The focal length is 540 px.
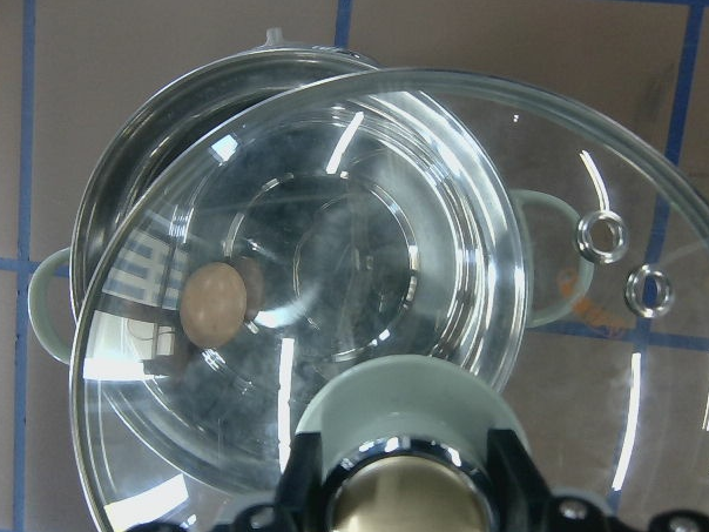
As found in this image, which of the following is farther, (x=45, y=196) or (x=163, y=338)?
(x=45, y=196)

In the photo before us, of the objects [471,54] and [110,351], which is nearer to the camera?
[110,351]

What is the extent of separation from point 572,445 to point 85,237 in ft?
1.186

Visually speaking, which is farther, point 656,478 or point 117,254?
point 656,478

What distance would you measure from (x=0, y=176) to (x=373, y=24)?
31.6 centimetres

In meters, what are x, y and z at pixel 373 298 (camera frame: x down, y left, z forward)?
(0.018, -0.011, 0.294)

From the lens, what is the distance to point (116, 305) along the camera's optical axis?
0.207 m

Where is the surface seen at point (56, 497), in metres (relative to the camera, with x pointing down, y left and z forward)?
(0.196, 0.252, 0.466)

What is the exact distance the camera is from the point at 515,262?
27.1 centimetres

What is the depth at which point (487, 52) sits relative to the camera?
0.381 meters

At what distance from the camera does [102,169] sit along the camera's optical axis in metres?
0.285

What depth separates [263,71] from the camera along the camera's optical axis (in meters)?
0.282

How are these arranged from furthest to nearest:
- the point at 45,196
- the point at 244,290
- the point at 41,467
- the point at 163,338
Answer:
the point at 41,467, the point at 45,196, the point at 244,290, the point at 163,338

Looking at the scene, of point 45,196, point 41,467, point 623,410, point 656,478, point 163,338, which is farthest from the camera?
point 41,467

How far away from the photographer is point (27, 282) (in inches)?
17.52

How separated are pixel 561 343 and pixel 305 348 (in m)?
0.216

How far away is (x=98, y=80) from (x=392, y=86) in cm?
31.9

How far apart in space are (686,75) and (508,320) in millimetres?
237

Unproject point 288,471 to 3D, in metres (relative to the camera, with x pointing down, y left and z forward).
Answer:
(0.050, 0.016, 0.133)

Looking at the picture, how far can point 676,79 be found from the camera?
36.9 centimetres

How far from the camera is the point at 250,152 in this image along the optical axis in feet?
0.766

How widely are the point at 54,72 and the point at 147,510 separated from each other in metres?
0.350

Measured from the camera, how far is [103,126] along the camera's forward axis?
1.376 feet
